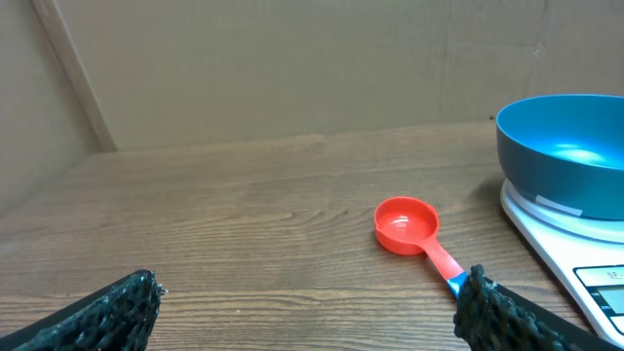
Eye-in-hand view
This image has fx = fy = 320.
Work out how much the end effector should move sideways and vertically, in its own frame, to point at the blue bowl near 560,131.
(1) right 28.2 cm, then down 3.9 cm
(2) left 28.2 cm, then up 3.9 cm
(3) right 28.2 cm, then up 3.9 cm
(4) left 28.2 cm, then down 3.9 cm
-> (1)
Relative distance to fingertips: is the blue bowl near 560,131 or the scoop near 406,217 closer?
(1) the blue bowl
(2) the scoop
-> (2)
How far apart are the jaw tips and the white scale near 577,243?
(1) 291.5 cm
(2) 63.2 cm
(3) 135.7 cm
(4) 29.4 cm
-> (4)
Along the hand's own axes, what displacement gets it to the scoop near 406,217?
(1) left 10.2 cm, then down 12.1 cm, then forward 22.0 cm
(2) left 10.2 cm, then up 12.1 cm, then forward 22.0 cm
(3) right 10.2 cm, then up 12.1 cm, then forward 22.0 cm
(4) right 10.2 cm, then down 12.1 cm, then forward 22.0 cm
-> (4)
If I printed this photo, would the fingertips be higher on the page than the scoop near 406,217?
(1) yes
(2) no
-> (2)
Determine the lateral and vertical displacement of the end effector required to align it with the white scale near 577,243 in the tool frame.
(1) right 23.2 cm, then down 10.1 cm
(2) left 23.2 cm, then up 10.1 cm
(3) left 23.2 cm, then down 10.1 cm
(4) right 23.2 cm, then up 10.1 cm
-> (1)
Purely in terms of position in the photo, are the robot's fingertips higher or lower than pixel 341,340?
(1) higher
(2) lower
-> (1)
